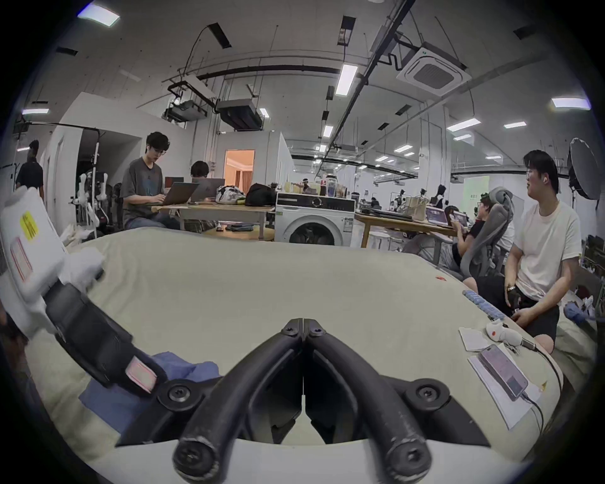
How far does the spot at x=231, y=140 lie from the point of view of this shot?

544 cm.

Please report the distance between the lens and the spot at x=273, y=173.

590 cm.

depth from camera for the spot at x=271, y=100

592 cm.

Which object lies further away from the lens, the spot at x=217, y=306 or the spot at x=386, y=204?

The spot at x=386, y=204.

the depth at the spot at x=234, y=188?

128 cm.

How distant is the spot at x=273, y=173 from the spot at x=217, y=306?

613 cm.

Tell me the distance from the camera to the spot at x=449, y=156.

454 cm.

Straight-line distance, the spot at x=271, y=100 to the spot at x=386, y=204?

673 cm.

